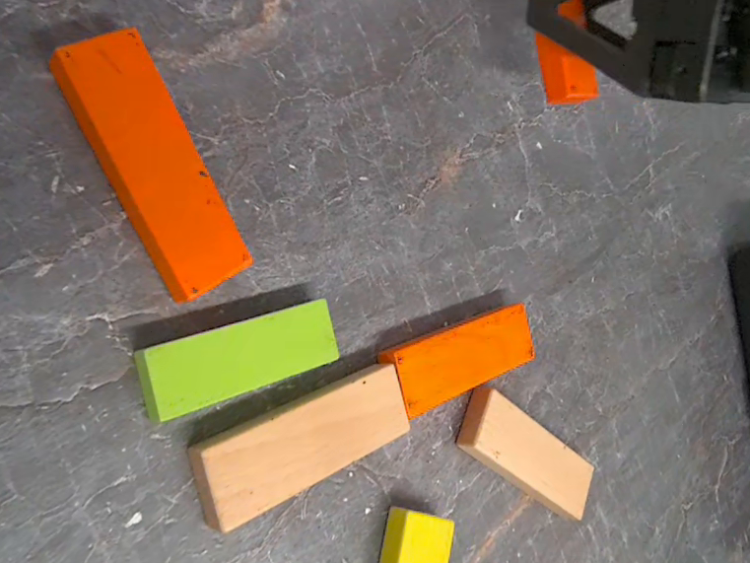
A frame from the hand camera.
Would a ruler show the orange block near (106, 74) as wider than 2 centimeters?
Yes
